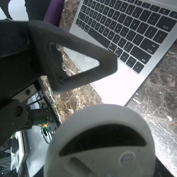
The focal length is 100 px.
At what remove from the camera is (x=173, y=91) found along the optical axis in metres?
0.142

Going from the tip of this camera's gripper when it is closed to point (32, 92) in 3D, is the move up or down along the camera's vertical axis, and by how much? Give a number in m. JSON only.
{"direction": "up", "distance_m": 0.049}

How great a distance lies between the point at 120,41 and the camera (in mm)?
209

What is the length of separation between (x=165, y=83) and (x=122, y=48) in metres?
0.106

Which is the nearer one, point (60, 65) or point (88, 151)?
point (88, 151)

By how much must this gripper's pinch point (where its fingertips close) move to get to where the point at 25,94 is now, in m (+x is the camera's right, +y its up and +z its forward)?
(-0.076, 0.047, 0.016)

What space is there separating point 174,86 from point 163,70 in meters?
0.029

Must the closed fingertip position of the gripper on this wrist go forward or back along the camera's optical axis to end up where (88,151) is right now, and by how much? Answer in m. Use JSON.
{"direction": "back", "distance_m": 0.042}

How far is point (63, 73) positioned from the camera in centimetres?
10.1

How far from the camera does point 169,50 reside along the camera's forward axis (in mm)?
148

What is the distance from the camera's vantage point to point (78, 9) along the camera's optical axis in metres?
0.327

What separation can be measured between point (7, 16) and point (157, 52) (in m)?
0.612

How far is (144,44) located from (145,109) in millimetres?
112

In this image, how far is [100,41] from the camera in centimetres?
25.1

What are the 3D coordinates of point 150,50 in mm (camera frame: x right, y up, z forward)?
(109, 63, 163)

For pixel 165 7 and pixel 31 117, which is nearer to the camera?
pixel 165 7

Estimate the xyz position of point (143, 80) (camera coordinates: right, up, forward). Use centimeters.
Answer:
(10.2, 1.4, 17.0)

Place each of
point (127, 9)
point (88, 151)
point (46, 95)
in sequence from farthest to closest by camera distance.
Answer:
point (46, 95) → point (127, 9) → point (88, 151)

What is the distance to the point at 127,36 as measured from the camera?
0.643 feet

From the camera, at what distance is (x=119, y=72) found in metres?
0.208

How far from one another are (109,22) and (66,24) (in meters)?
0.226

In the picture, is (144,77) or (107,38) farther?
(107,38)

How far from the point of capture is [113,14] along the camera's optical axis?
225 millimetres

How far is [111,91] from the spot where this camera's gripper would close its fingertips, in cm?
14.2

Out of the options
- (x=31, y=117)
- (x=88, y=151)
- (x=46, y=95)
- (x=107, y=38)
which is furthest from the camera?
(x=46, y=95)

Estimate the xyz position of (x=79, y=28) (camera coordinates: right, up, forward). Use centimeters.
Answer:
(-2.5, 17.5, 31.9)

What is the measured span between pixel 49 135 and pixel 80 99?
240 mm
